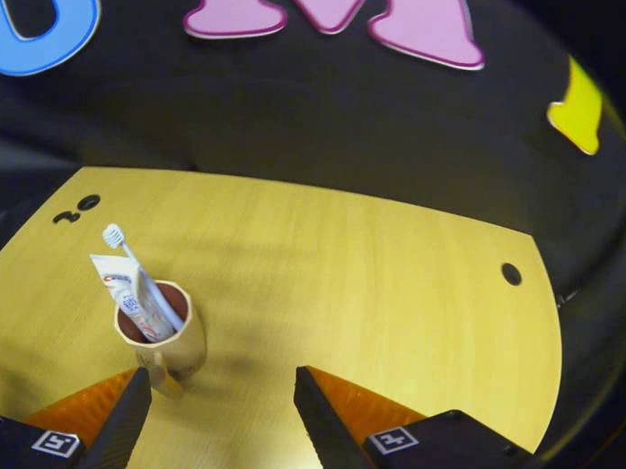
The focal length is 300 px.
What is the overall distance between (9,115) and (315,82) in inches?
23.95

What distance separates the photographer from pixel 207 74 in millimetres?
323

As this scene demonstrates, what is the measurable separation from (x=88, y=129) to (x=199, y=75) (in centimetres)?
27.2

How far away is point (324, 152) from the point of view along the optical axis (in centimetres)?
45.4

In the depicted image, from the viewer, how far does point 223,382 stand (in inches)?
10.65

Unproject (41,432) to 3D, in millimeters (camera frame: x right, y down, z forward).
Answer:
(-77, 74, 38)

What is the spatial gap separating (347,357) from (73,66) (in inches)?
24.29

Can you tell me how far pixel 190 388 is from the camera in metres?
0.256

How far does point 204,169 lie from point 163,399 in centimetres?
45.5

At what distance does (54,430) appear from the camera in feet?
0.149

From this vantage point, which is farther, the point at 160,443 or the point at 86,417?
the point at 160,443

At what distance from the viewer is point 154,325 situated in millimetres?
195

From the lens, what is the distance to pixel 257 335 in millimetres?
322

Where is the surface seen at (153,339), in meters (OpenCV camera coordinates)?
(-0.131, 0.104, 0.202)

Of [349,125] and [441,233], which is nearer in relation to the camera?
[349,125]

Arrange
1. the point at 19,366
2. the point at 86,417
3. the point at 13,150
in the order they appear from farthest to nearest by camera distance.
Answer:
the point at 13,150, the point at 19,366, the point at 86,417

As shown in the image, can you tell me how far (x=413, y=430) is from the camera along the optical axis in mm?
74

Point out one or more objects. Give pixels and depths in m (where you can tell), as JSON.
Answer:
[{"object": "cup", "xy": [179, 346], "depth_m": 0.213}, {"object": "white toothbrush", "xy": [118, 240]}, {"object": "toothpaste", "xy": [129, 295], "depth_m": 0.174}, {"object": "table", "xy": [360, 279], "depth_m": 0.406}]
